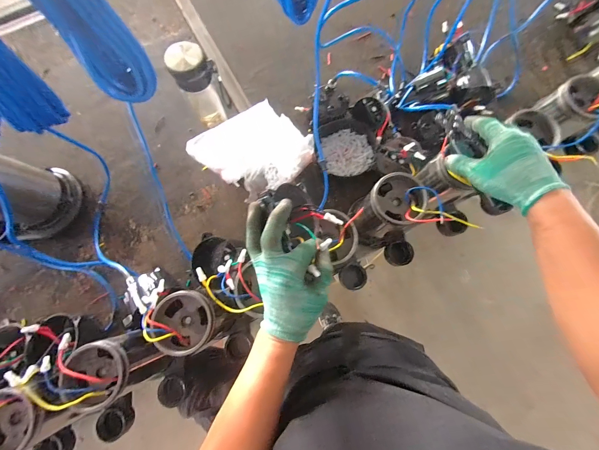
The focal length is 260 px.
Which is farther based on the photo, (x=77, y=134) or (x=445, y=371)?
(x=445, y=371)

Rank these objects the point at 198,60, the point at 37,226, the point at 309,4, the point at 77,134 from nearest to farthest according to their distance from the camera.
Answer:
the point at 309,4, the point at 198,60, the point at 37,226, the point at 77,134

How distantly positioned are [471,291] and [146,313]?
1.331 meters

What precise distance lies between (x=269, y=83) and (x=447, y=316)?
1273mm

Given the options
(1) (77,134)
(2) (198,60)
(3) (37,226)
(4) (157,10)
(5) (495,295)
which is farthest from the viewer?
(5) (495,295)

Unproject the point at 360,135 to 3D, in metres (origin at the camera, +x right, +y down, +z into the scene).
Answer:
(0.147, -0.215, 0.625)

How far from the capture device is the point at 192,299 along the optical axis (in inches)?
15.50

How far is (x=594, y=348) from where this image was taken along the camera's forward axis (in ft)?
0.934

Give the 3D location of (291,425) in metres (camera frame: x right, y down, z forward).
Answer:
(-0.009, 0.227, 0.294)

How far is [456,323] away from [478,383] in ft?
0.831

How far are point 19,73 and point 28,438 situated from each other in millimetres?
459

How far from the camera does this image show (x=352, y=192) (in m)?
0.614

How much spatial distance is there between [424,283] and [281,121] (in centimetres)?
110.9

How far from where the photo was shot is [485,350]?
1164mm

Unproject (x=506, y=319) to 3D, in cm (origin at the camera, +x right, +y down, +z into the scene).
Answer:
(90.0, 40.8, 112.7)

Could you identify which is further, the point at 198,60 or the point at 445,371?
the point at 445,371

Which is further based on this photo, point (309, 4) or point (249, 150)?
point (249, 150)

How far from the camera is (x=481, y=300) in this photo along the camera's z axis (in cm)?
118.8

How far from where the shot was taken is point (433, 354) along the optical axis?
123.3 centimetres

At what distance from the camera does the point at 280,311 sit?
1.038 ft

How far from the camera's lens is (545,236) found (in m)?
0.309

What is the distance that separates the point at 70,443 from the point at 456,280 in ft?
4.631

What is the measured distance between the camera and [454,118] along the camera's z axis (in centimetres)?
44.3
